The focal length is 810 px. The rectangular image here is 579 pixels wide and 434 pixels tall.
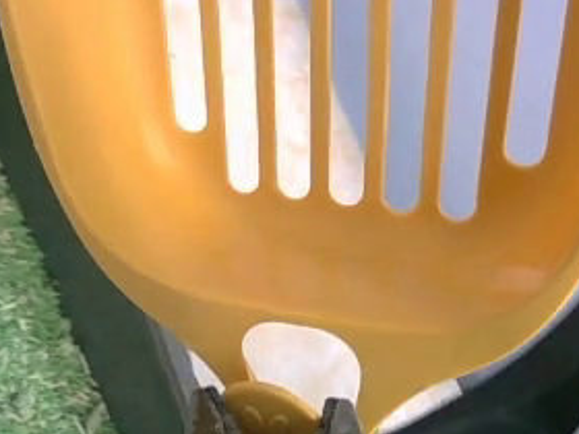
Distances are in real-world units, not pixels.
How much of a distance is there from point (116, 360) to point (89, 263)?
48 millimetres

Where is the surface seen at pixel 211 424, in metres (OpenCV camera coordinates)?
(-0.012, 0.032, 0.120)

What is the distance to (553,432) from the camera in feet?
0.702

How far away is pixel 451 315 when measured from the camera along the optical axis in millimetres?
135

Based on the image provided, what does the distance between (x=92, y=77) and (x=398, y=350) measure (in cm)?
7.3

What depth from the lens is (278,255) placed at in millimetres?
153

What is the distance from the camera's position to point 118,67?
0.505 feet

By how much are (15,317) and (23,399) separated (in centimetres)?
3.8

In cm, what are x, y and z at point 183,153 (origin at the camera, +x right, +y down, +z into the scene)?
(-2.1, -1.2, 16.3)

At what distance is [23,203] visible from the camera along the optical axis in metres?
0.385

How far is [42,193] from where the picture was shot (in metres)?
0.380

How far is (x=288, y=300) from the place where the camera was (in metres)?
0.140

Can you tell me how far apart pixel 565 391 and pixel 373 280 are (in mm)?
95

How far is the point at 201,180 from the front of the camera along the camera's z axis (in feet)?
0.535

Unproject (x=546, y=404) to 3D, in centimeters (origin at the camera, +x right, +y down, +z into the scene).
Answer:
(6.8, 5.0, 21.1)

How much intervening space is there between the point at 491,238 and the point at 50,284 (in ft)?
0.935

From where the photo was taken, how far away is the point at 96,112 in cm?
14.9

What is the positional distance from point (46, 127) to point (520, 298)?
8.4 cm
